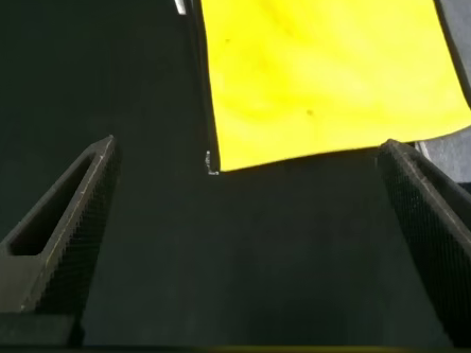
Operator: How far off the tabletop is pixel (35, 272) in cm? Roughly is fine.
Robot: about 29cm
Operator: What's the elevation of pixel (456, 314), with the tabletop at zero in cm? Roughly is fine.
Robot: about 29cm
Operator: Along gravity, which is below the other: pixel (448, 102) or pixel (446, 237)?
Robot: pixel (448, 102)
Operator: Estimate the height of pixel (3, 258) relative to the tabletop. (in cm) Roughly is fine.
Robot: about 29cm
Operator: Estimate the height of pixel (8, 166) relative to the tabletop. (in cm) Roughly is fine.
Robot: about 0cm
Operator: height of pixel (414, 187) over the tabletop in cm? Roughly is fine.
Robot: about 28cm
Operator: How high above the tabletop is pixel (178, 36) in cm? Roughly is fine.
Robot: about 0cm
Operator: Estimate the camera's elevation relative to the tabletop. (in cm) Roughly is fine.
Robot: about 37cm
